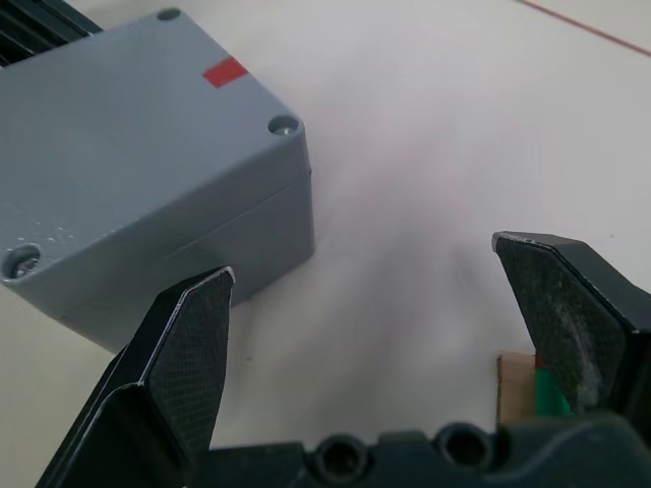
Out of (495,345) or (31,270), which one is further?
(495,345)

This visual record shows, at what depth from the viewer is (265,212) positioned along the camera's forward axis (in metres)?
0.102

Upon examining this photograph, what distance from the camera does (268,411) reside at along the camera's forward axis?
10.8 cm

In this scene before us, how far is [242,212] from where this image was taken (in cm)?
9.7

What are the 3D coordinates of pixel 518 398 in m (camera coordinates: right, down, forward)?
(0.055, 0.045, 0.112)

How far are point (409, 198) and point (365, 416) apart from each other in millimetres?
79

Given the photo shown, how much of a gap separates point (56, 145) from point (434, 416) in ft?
0.391

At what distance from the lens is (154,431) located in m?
0.063

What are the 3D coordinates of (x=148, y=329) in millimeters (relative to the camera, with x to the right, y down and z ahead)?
(-32, 16, 71)

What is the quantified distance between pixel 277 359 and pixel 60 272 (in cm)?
6.1

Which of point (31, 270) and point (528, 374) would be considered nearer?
point (31, 270)

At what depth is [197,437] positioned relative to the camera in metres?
0.071

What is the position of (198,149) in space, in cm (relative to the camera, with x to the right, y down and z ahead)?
(-2.9, -2.1, 8.9)

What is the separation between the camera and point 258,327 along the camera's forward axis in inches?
4.79

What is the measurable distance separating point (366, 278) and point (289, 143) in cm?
5.7

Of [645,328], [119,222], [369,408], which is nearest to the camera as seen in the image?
[645,328]

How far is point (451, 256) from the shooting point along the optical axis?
137mm

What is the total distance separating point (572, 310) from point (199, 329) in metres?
0.072

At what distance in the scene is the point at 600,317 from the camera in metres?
0.063

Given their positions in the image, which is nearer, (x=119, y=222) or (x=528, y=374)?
(x=119, y=222)

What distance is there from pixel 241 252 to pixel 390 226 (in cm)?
5.8

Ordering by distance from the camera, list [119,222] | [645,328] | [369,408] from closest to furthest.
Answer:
1. [645,328]
2. [119,222]
3. [369,408]

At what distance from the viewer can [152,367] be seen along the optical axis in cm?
6.2
